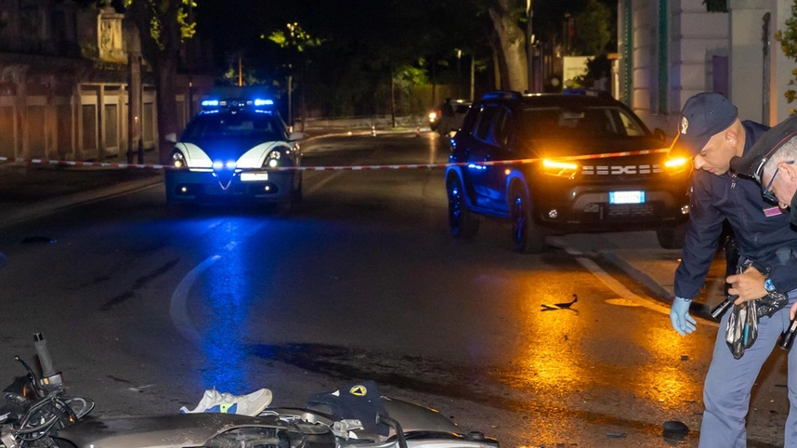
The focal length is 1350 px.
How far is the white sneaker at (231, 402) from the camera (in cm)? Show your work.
Edge pixels: (181, 408), (267, 406)
Real size parallel to the image plane ≈ 34.4 cm
Size in the image = √((267 - 181)² + (408 - 406)²) = 86 px
Depth = focal length × real size / size in the image = 1350 × 34.4 / 86 = 540.0 cm
